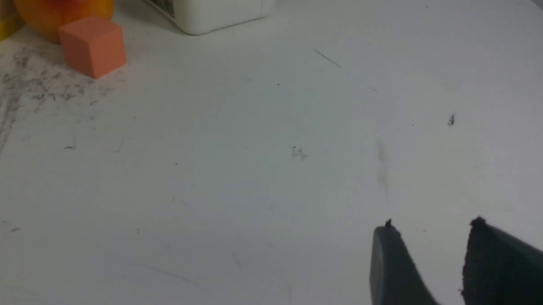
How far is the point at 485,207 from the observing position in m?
0.28

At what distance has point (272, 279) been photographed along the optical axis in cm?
23.0

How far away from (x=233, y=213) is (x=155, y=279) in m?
0.06

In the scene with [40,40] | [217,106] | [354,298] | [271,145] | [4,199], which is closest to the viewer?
[354,298]

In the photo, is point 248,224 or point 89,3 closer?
point 248,224

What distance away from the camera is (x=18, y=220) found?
0.800 feet

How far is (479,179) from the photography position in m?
0.30

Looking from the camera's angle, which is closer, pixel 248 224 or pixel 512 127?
pixel 248 224

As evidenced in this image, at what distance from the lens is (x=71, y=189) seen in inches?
10.40

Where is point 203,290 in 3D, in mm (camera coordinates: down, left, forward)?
(75, 37, 222)

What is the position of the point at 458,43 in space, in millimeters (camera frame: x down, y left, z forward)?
(-122, -210, 463)

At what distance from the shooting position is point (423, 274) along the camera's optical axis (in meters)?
0.24

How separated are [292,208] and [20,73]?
261 mm

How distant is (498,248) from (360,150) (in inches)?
8.46

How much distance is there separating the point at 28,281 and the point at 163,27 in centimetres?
29.3

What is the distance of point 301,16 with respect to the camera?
0.48 metres

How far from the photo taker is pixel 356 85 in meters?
0.38

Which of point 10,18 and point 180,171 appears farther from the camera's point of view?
point 10,18

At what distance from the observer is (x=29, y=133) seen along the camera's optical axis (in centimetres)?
29.8

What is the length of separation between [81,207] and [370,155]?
8.03 inches

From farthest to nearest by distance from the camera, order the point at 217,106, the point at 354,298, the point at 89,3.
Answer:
the point at 89,3, the point at 217,106, the point at 354,298

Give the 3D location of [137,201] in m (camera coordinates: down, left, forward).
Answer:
(0.031, 0.085, 0.262)

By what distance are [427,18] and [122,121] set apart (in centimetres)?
38.5
